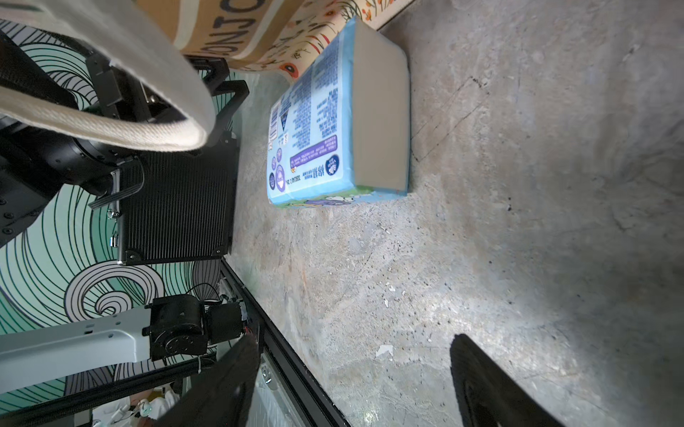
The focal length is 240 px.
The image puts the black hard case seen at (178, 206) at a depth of 521mm.
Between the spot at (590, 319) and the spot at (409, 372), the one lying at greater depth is the spot at (409, 372).
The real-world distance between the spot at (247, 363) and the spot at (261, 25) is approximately 215mm.
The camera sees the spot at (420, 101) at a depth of 171mm.
